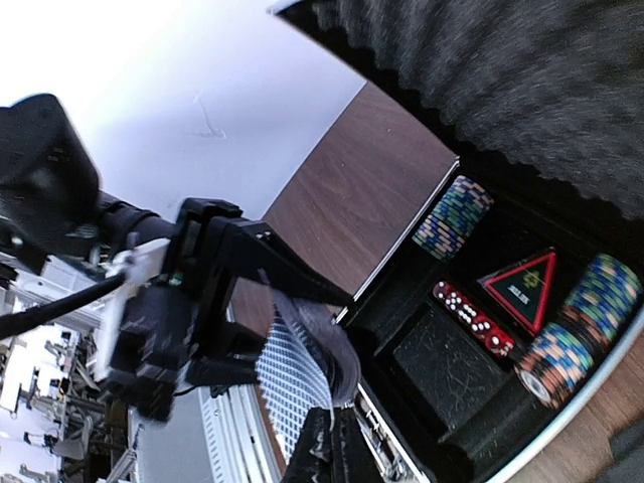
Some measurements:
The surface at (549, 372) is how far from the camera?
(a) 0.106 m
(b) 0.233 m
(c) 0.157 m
(c)
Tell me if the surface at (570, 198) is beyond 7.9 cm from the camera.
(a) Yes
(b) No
(a)
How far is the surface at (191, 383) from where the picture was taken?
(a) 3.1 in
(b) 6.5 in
(b)
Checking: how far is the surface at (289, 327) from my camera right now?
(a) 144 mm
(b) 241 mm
(a)
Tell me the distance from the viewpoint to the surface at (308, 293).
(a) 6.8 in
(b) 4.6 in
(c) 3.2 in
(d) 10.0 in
(a)
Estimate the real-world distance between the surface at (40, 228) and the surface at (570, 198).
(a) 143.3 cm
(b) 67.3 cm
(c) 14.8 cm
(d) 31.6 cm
(d)
